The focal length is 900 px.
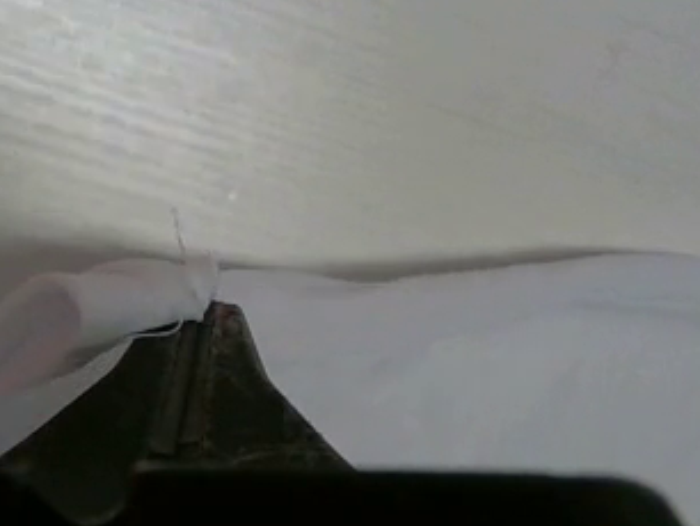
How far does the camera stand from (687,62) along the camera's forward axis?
244mm

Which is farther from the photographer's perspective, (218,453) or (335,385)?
(335,385)

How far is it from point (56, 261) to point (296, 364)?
6.0cm

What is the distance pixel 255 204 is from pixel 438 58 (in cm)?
5.6

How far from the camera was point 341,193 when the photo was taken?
0.204 meters

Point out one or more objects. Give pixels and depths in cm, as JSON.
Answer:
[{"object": "white cloth", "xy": [92, 328], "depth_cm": 17.4}]

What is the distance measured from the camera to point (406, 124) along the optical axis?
20.9cm

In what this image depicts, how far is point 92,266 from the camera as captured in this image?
0.592 ft

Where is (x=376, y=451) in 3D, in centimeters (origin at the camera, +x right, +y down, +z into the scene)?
(0.6, 4.5, 22.1)

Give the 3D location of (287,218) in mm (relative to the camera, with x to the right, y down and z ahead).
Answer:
(-14, -10, 199)

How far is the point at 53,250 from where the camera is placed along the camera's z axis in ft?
0.578

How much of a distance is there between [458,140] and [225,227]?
6.1cm

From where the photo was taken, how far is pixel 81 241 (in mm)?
179

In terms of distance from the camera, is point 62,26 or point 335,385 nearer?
point 62,26

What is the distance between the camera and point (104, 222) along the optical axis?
0.180m

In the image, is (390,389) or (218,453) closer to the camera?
(218,453)

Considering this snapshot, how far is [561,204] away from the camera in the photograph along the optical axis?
0.765 feet

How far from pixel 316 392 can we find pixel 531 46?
9.7 centimetres
